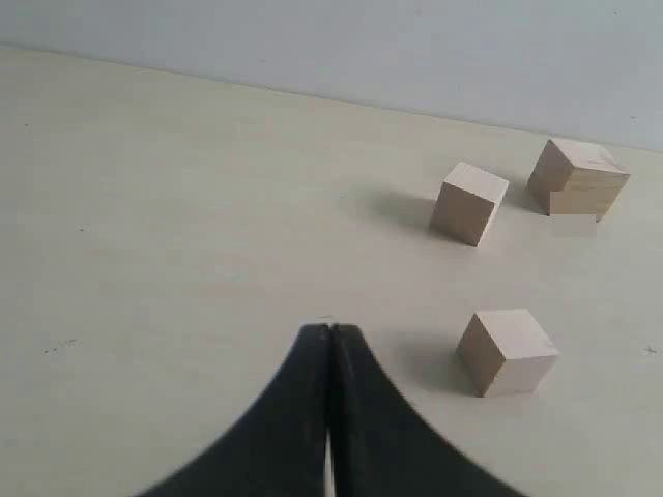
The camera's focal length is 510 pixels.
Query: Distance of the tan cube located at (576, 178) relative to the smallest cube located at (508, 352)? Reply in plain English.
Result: The estimated distance from the tan cube located at (576, 178) to the smallest cube located at (508, 352) is 262 mm.
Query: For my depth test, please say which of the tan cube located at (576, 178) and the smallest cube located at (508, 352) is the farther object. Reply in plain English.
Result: As for the tan cube located at (576, 178) and the smallest cube located at (508, 352), the farther away is the tan cube.
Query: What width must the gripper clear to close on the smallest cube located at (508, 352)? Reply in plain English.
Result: The real-world width of the smallest cube located at (508, 352) is close to 60 mm.
